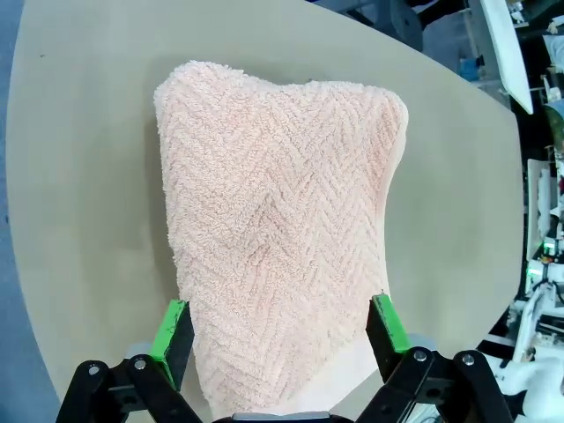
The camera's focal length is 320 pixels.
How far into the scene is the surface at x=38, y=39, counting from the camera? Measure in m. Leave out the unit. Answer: 0.147
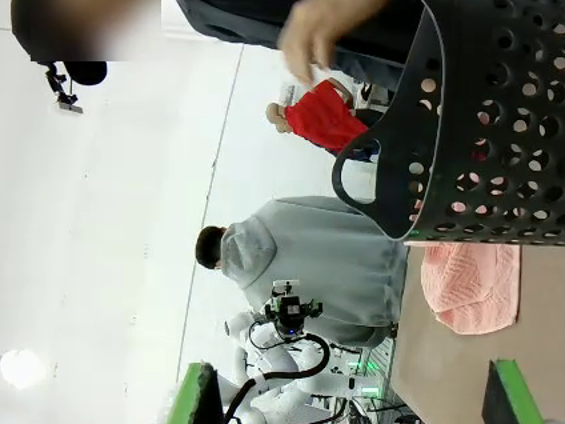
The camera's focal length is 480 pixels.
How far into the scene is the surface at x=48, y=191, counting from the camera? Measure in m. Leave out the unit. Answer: 4.662
